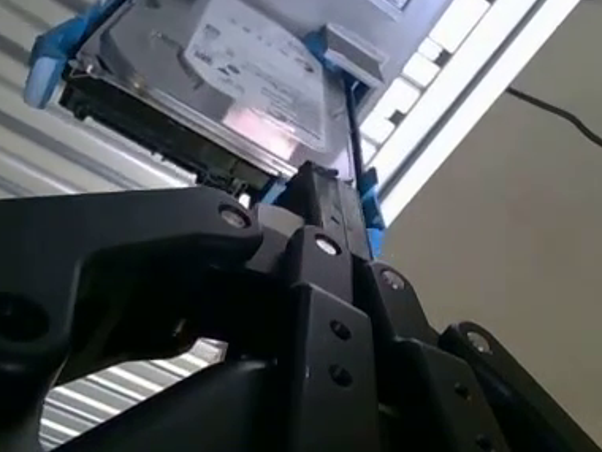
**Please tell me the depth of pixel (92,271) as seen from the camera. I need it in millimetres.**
87 millimetres

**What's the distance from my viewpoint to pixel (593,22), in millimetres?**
1092 millimetres

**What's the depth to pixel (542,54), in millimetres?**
1124 millimetres

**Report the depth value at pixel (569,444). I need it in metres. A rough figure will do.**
0.10 metres

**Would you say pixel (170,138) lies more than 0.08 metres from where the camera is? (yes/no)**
Yes

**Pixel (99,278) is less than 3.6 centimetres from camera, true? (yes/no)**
No

